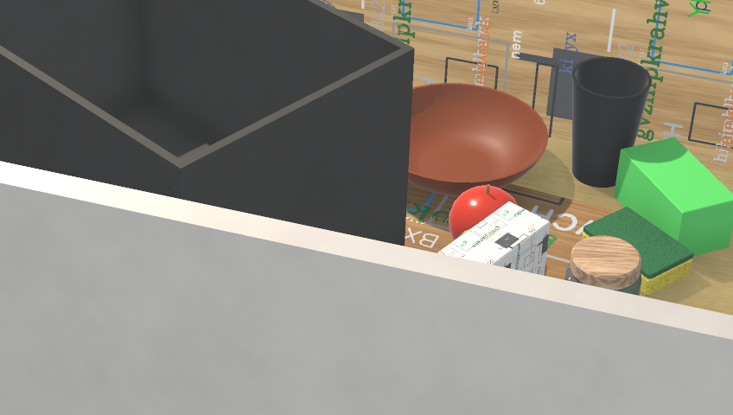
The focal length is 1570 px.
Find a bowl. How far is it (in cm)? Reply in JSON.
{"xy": [471, 137], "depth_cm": 161.5}
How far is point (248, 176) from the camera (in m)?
1.250
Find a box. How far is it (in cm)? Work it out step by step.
Pixel: (676, 194)
Opposite edges: (625, 148), (726, 247)
Size in pixels = √((726 - 625)² + (247 - 148)²) = 141 px
Physical size ≈ 13.5 cm
Depth = focal length × physical size / size in pixels = 1570 × 13.5 / 141 = 150.3 cm
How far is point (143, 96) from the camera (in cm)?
166.7
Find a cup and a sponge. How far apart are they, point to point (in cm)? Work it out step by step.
Cup: pixel (605, 116), depth ≈ 150.2 cm
Sponge: pixel (652, 246), depth ≈ 144.3 cm
Gap in the image plane ≈ 12.8 cm
Depth gap = 150.2 - 144.3 = 5.9 cm
Straight-line distance = √(gap in the image plane² + depth gap²) = √(12.8² + 5.9²) = 14.1 cm
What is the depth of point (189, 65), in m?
1.580
